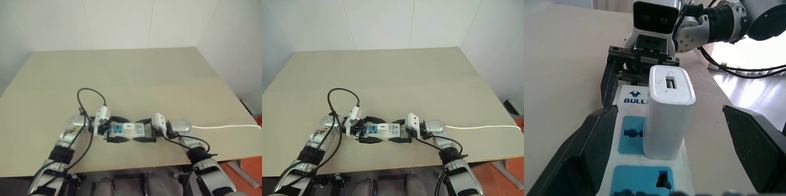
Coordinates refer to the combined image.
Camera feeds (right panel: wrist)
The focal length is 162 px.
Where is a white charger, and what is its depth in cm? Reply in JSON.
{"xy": [667, 110], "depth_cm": 8.5}
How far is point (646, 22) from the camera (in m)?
0.17
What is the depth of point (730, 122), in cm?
9.6
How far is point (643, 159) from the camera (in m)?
0.11
